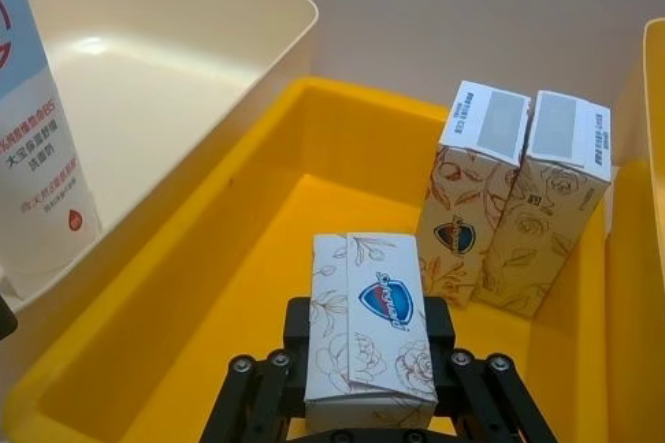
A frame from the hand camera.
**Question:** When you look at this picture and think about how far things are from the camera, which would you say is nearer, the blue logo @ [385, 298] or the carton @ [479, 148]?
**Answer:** the blue logo

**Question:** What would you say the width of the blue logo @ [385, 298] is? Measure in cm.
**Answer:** 1.5 centimeters

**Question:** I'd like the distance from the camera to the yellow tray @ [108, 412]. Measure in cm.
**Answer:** 20.5 centimeters

